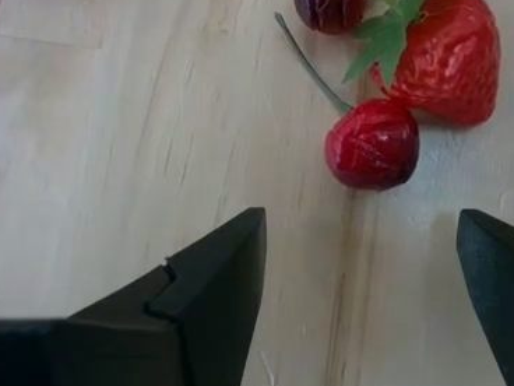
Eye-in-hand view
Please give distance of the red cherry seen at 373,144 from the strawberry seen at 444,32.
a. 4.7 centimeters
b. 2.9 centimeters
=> b.
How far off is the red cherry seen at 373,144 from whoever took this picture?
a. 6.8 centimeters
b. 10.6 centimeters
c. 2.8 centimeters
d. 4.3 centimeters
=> b.
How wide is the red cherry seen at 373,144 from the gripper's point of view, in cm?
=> 2.3 centimeters
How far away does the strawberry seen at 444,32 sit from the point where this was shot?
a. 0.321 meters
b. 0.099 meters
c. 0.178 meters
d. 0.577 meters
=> b.
